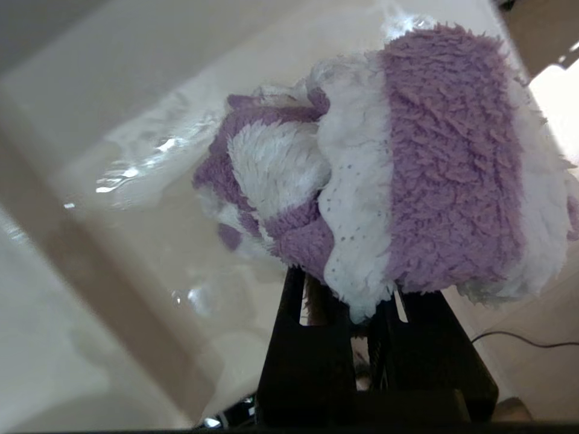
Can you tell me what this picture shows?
A black gripper is at a bunched-up, fluffy purple and white striped cloth, above a glossy pale surface with light reflecting off it.
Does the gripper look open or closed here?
It looks mostly closed, with its jaws brought together at the fabric.
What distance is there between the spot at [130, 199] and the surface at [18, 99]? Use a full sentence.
The straight-line distance between the spot at [130, 199] and the surface at [18, 99] is 11.2 cm.
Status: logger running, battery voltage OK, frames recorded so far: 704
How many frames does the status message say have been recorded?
704 frames
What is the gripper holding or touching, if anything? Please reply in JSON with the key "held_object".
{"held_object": "purple and white fluffy cloth"}
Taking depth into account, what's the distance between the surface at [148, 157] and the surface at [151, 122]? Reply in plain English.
Straight-line distance, the surface at [148, 157] to the surface at [151, 122]: 2.8 cm.
